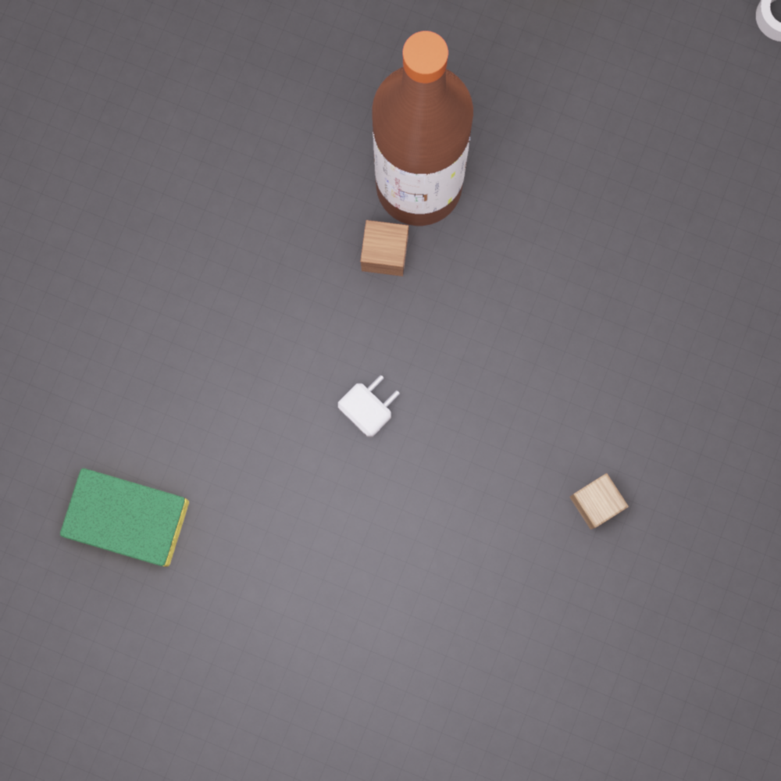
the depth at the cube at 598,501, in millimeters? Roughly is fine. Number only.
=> 1175
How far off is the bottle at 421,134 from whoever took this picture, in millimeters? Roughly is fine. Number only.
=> 1037
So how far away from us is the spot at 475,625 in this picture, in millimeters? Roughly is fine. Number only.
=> 1193
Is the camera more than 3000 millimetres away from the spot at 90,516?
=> No.
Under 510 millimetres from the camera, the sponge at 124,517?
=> No.
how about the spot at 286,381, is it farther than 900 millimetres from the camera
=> Yes.
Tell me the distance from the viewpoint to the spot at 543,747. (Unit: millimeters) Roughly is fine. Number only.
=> 1178
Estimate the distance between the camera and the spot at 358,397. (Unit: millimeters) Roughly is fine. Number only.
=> 1203
